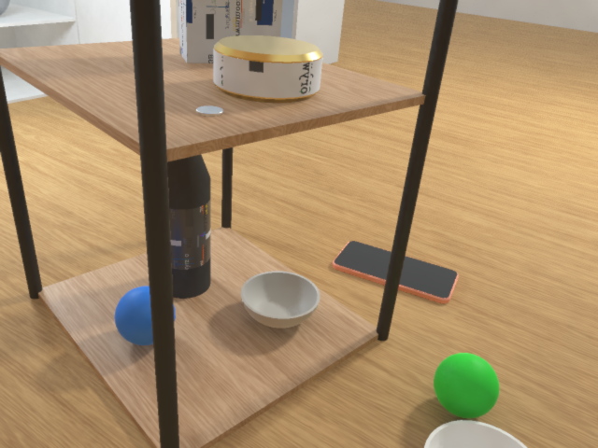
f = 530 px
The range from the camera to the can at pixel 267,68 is 375 mm.
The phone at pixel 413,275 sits 682 mm from the camera.
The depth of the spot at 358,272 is 680 mm.
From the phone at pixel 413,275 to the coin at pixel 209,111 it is 414 mm.
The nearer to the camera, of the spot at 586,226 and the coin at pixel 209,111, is the coin at pixel 209,111.
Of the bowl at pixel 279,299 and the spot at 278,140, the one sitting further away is the spot at 278,140.
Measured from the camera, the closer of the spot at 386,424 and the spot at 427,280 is the spot at 386,424.
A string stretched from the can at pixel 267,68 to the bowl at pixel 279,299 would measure 307 mm.
